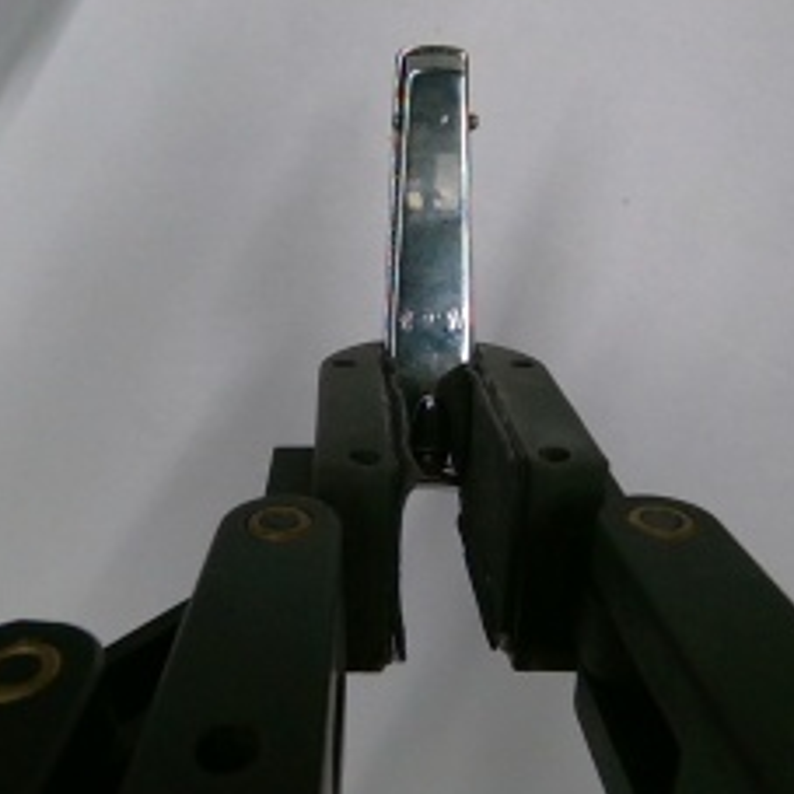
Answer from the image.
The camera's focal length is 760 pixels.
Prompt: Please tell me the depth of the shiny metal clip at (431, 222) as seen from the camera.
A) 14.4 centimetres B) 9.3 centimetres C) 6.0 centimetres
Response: B

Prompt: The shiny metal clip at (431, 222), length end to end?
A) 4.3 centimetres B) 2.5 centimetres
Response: A

